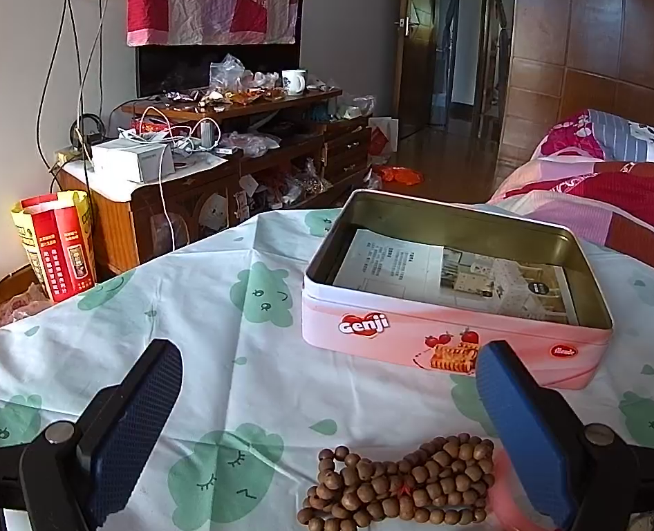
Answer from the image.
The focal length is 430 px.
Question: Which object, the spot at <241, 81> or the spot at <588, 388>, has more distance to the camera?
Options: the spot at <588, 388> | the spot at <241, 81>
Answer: the spot at <241, 81>

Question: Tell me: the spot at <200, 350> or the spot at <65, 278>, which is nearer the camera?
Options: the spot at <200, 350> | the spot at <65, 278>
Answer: the spot at <200, 350>

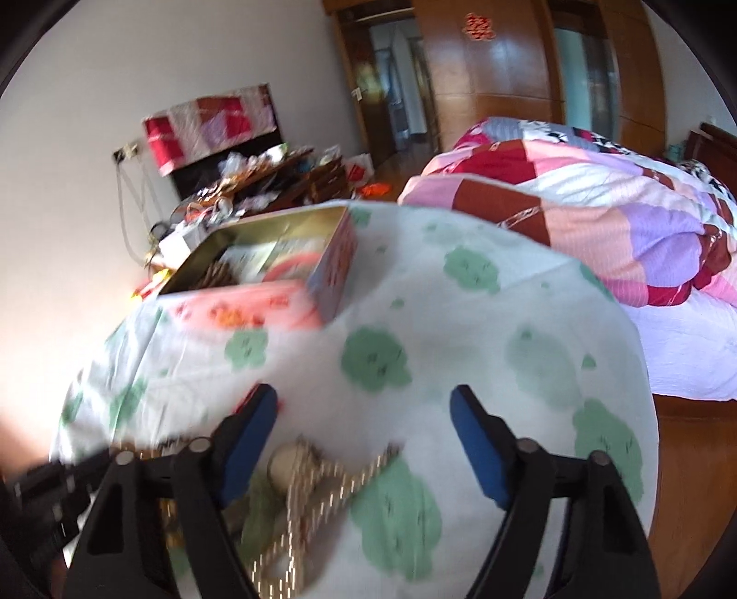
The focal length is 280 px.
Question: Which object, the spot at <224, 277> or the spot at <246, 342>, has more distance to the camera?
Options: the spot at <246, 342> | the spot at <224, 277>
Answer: the spot at <224, 277>

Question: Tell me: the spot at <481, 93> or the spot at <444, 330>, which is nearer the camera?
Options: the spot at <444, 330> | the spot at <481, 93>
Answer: the spot at <444, 330>

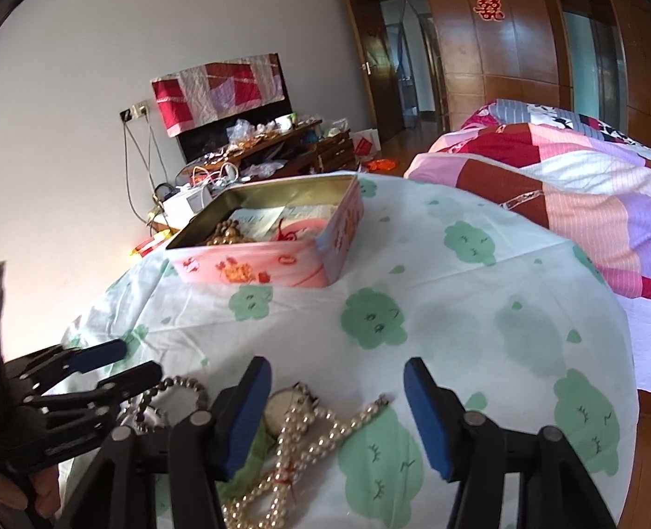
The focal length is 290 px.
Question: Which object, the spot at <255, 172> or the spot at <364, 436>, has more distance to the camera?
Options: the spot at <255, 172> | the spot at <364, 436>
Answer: the spot at <255, 172>

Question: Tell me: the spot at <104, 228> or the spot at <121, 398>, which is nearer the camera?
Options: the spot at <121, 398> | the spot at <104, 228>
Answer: the spot at <121, 398>

